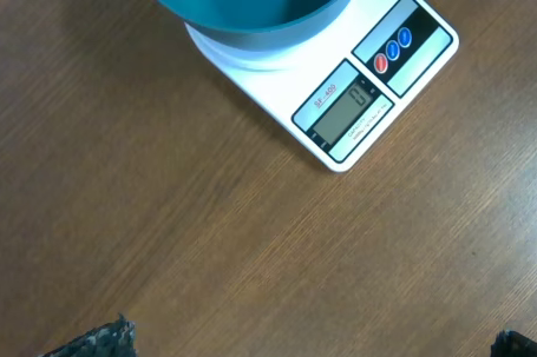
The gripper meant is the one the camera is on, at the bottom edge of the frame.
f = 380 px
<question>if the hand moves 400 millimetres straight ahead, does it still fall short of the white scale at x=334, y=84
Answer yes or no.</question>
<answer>no</answer>
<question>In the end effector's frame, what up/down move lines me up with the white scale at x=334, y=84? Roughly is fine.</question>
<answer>up: 0.03 metres</answer>
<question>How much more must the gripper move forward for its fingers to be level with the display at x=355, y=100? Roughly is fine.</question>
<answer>about 0.25 metres</answer>
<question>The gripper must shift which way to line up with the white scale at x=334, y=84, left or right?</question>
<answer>right</answer>
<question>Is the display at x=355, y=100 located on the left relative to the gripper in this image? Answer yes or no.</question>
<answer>no</answer>
